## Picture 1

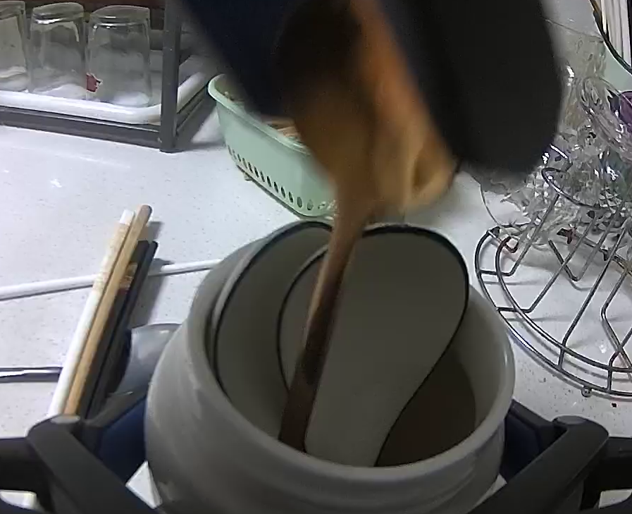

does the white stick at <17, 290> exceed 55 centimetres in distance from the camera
no

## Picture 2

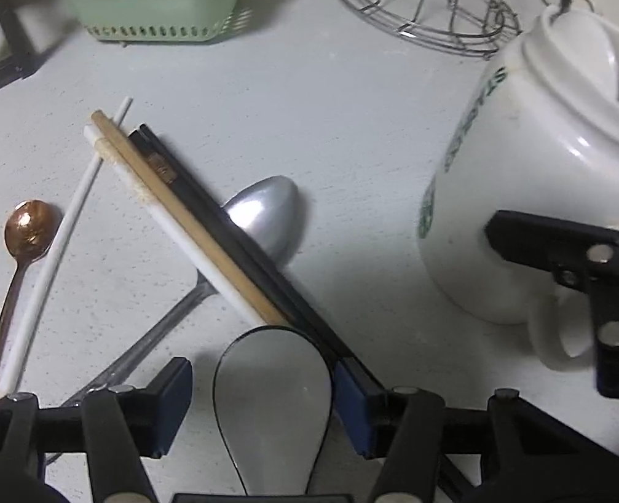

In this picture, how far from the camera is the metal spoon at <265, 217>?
around 19.9 centimetres

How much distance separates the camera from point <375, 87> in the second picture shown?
around 27.9 centimetres

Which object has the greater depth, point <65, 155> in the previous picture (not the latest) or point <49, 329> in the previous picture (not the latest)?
point <65, 155> in the previous picture (not the latest)

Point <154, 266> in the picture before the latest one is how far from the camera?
around 28.7 centimetres

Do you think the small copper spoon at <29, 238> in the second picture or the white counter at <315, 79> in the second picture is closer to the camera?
the small copper spoon

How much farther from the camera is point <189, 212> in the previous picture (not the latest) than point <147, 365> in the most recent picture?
15.4 centimetres

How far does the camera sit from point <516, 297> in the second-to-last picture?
around 31.9 centimetres

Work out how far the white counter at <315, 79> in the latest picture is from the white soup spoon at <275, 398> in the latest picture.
around 20.1 centimetres

